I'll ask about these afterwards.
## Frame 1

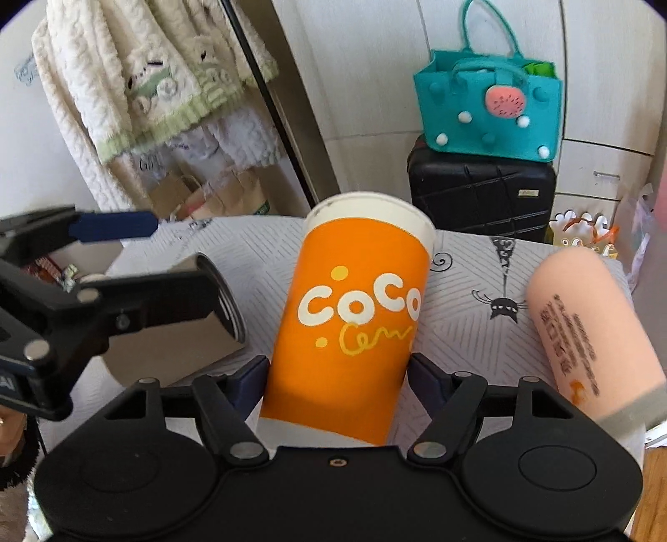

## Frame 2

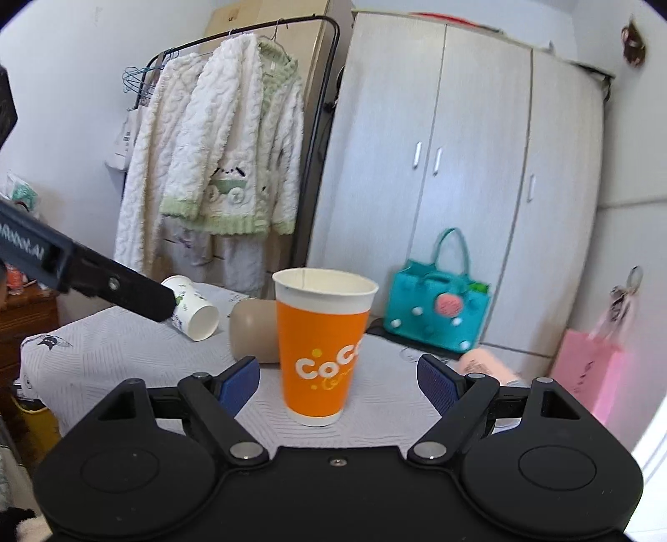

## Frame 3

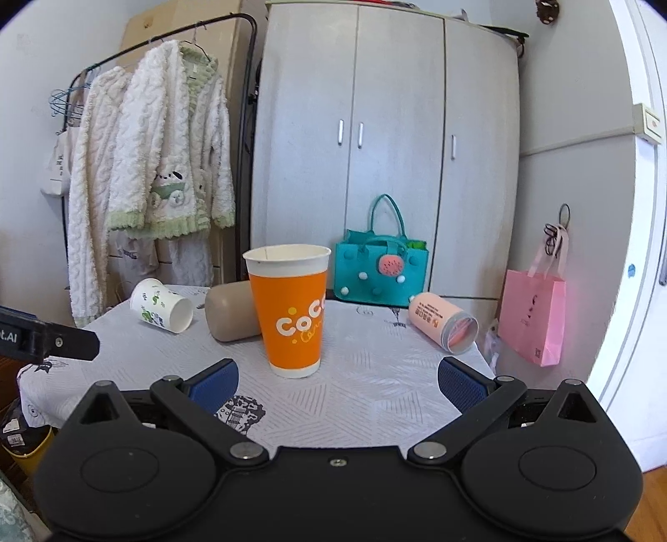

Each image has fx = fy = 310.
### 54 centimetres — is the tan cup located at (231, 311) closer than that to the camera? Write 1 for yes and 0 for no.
1

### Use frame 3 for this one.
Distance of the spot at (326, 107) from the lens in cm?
97.6

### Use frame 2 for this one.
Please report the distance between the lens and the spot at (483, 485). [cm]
4.1

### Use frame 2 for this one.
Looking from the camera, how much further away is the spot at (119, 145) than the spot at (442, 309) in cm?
19.8

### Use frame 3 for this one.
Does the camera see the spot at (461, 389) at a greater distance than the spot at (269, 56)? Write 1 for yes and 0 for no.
0

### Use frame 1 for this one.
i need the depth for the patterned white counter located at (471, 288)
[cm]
20.6

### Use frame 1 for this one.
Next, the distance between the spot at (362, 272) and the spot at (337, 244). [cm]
1.8

